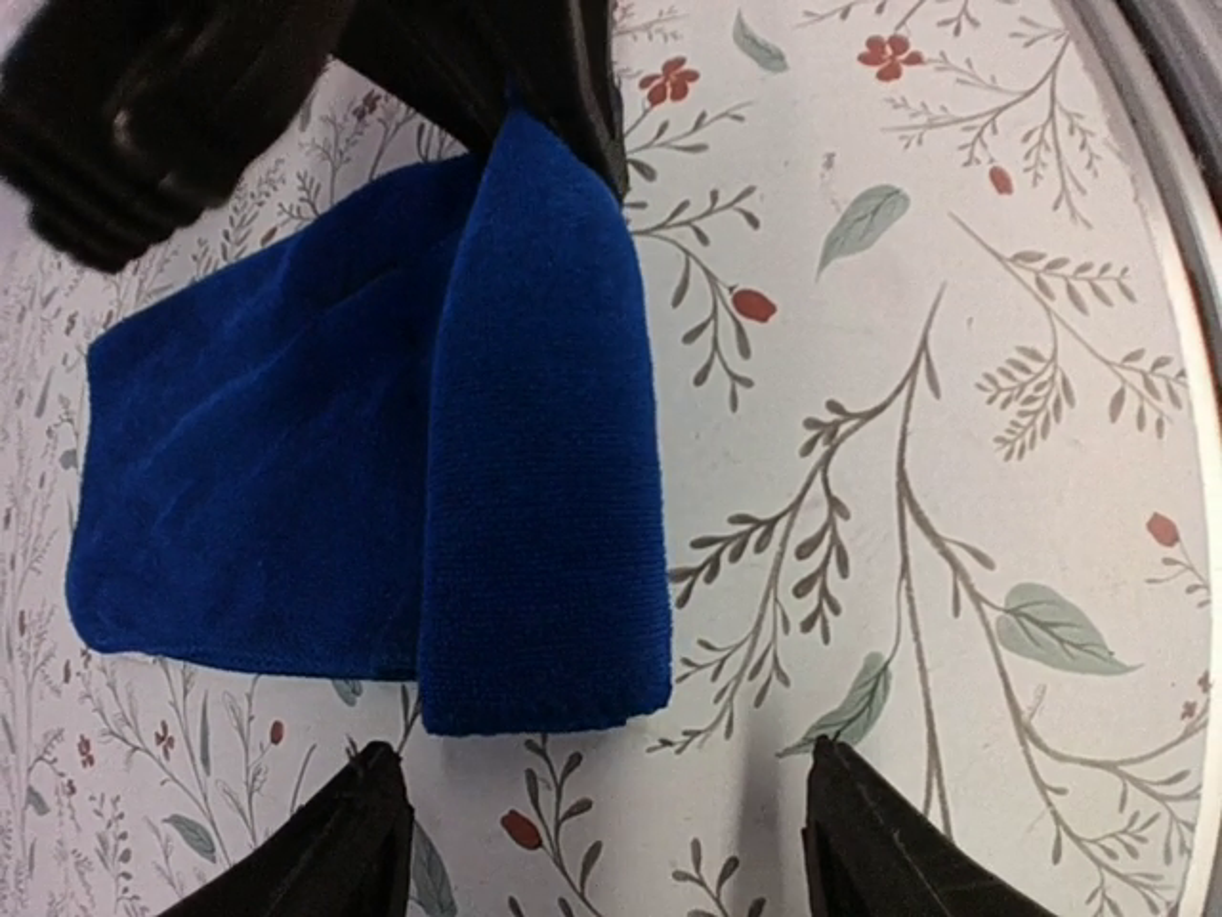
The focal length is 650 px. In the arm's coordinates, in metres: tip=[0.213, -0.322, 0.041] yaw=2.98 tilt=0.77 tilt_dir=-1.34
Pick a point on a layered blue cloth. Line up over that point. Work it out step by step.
Layered blue cloth: at (371, 457)
Spot straight below the gripper: (670, 736)
Gap right in the image ≈ -0.073 m
Gap up in the image ≈ 0.065 m
Image right, in the arm's axes = (cos(yaw), sin(yaw)) = (cos(2.98), sin(2.98)) = (-0.987, 0.161)
Image up, in the arm's axes = (-sin(yaw), cos(yaw)) = (-0.161, -0.987)
Move = gap right × image right + gap up × image up = -0.073 × (-0.987, 0.161) + 0.065 × (-0.161, -0.987) = (0.062, -0.076) m
New position = tip + move = (0.213, -0.322) + (0.062, -0.076) = (0.275, -0.398) m
Distance to move = √(0.062² + (-0.076)²) = 0.098 m
Lined up to begin with (within 0.02 m)? 0.098 ≥ 0.02, so no
